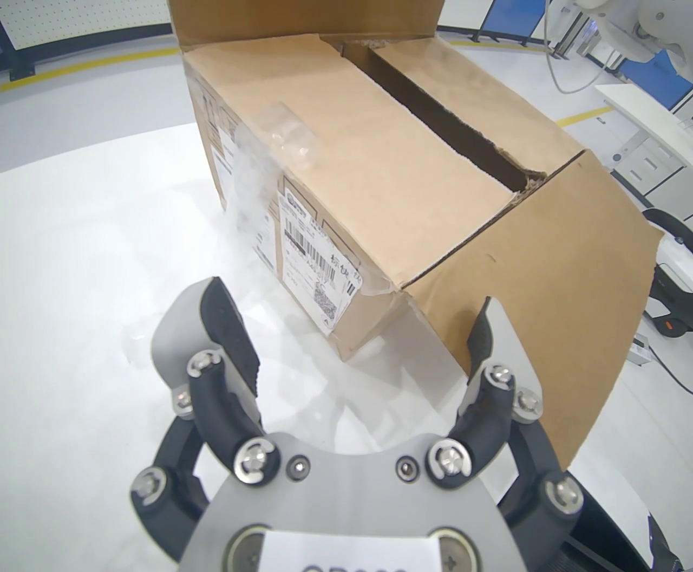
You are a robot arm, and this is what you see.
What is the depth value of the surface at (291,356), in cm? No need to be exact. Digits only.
25
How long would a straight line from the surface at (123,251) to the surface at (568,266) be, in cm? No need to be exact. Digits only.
39
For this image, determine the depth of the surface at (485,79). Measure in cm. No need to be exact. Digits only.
28
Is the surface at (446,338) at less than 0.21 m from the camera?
yes
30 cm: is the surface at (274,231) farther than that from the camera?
no
